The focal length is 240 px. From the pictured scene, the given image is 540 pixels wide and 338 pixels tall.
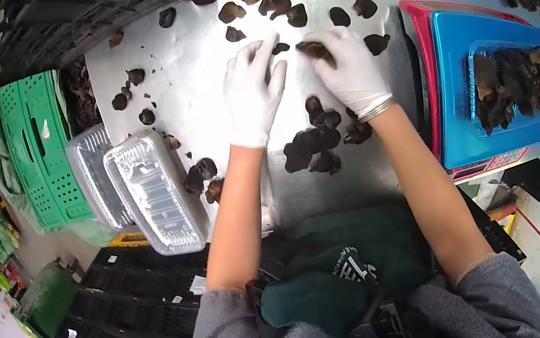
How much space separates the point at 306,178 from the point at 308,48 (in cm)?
21.9

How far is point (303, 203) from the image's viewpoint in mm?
444

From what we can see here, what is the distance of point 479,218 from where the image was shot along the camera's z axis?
2.052 ft

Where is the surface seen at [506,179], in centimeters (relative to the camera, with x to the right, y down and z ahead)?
(165.3, 4.5, 109.6)

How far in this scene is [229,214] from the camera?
325 mm

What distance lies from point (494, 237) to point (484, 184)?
3.350ft

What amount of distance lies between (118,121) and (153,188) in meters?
0.148

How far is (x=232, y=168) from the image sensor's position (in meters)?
0.332

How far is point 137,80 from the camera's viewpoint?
1.115 feet

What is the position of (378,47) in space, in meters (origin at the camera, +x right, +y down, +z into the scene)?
(0.158, -0.189, 0.308)

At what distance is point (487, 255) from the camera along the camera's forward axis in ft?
0.591

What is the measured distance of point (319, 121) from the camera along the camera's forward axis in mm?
353

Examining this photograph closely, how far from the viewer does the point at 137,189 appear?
415mm

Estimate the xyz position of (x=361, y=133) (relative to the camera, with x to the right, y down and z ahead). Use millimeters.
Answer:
(146, -58, 367)

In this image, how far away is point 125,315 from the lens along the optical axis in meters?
0.945

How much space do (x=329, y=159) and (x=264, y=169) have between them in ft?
0.371

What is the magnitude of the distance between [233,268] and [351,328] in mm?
179

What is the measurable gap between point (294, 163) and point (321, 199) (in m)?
0.096
